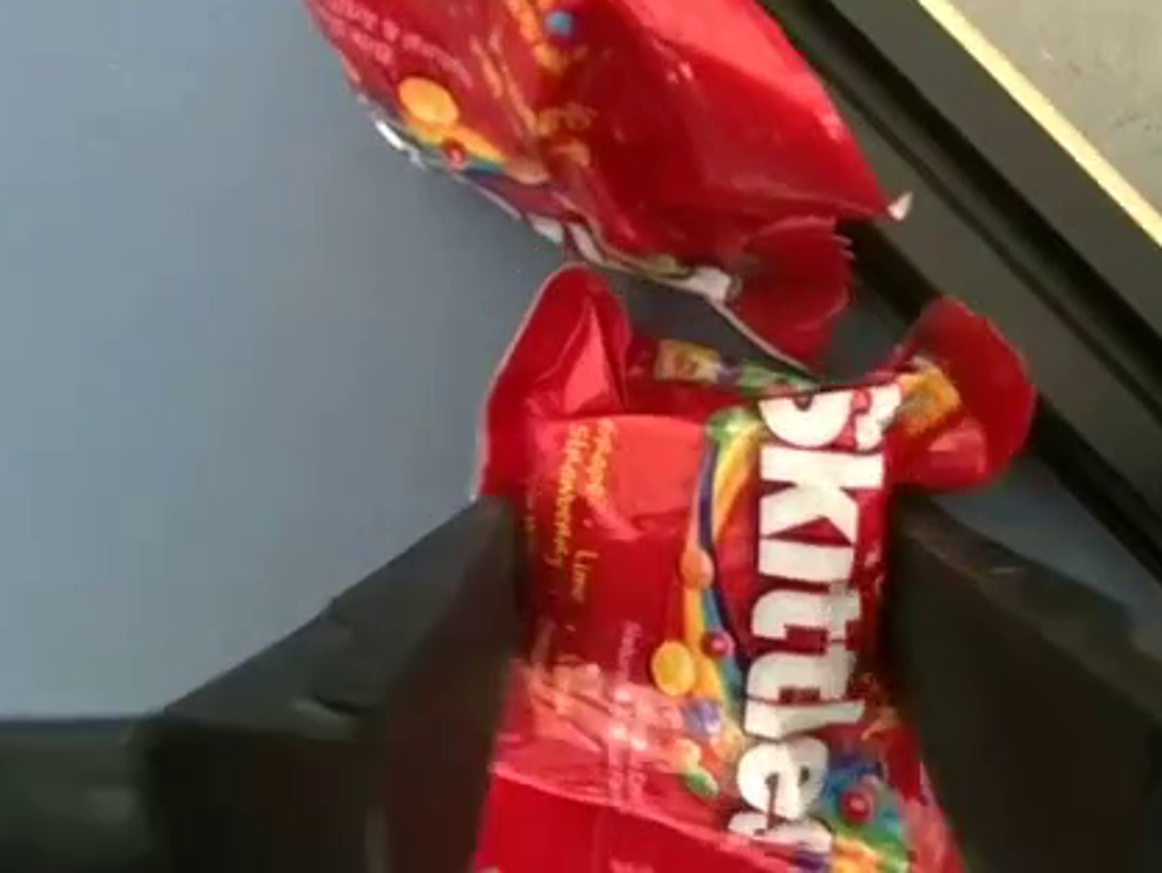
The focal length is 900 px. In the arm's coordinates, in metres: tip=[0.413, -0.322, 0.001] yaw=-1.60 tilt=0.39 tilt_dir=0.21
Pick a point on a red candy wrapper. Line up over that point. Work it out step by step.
Red candy wrapper: pixel (704, 735)
Where the gripper would land: (702, 528)
Offset right in the picture: about 0.001 m
Offset up in the picture: about -0.018 m
Picture right, in the arm's axes = (cos(yaw), sin(yaw)) = (cos(-1.60), sin(-1.60)) = (-0.029, -1.000)
Picture up, in the arm's axes = (-sin(yaw), cos(yaw)) = (1.000, -0.029)
Move = offset right * picture right + offset up * picture up = 0.001 * (-0.029, -1.000) + (-0.018) * (1.000, -0.029) = (-0.018, 0.000) m
Target = tip + move = (0.413, -0.322) + (-0.018, 0.000) = (0.395, -0.322) m
Length of the move = sqrt((-0.018)^2 + 0.000^2) = 0.018 m
Lined up already (within 0.02 m)? 0.018 < 0.02, so yes
